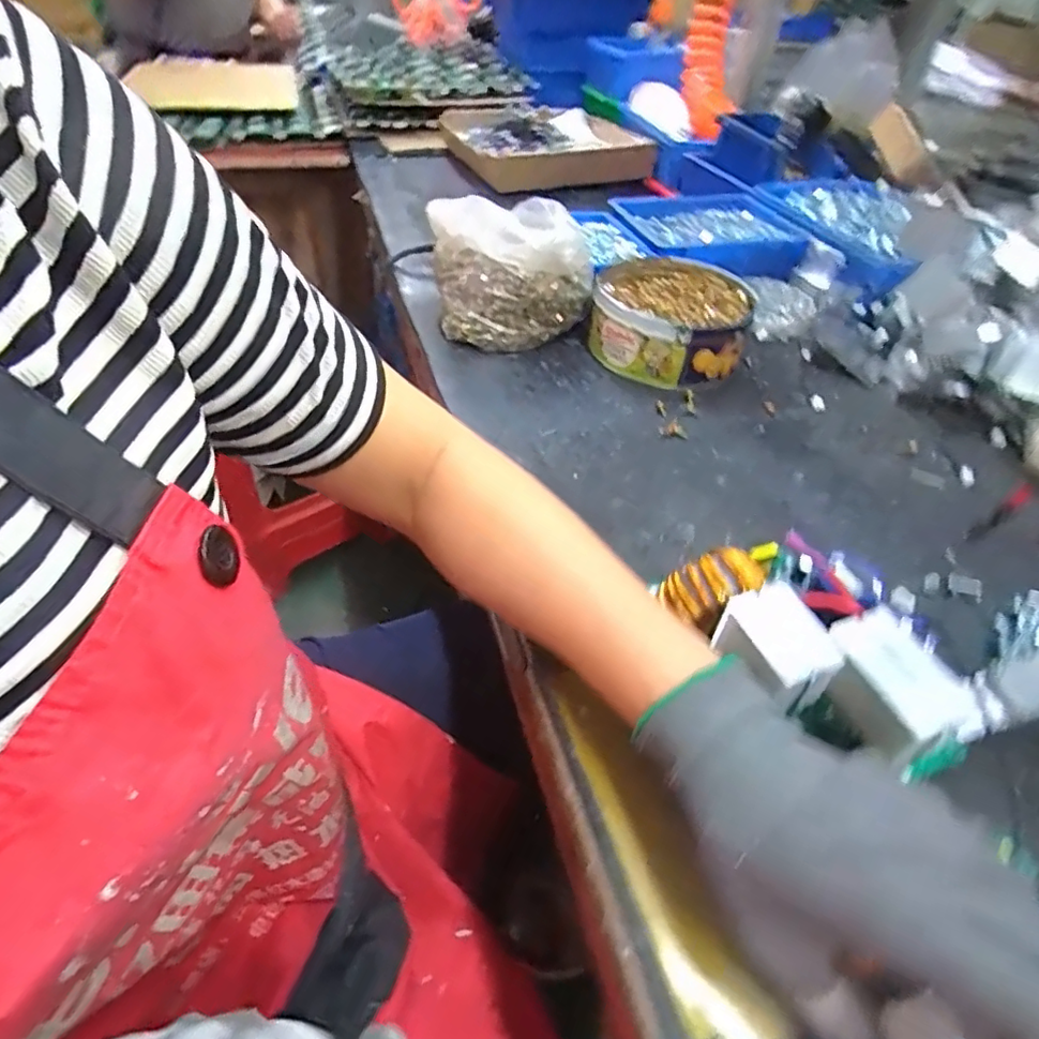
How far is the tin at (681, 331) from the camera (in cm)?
58.8
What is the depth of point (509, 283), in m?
0.542
